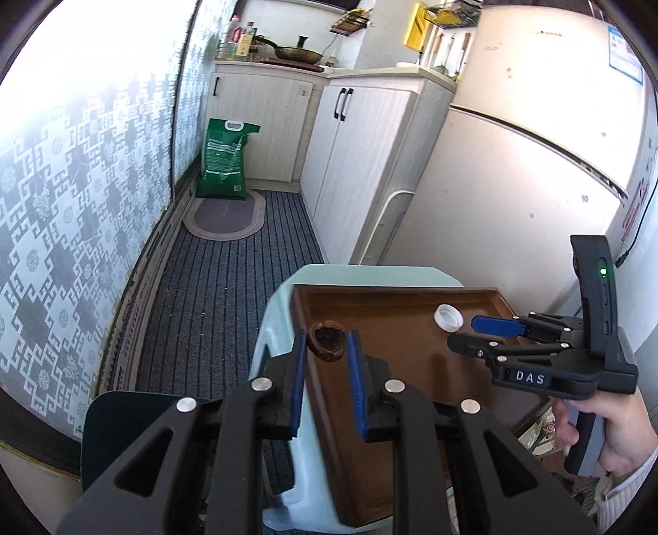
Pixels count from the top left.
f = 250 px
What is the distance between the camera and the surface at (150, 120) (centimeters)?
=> about 46.7 cm
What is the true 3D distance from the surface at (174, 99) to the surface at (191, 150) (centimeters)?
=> about 56.0 cm
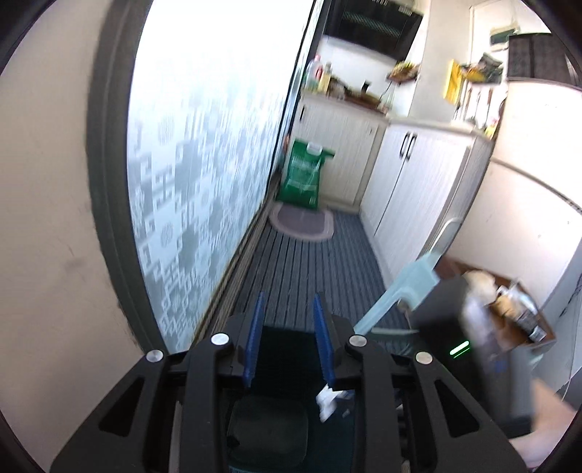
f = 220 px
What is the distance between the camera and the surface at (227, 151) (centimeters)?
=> about 36.1 cm
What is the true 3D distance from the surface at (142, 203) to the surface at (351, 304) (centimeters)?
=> about 77.5 cm
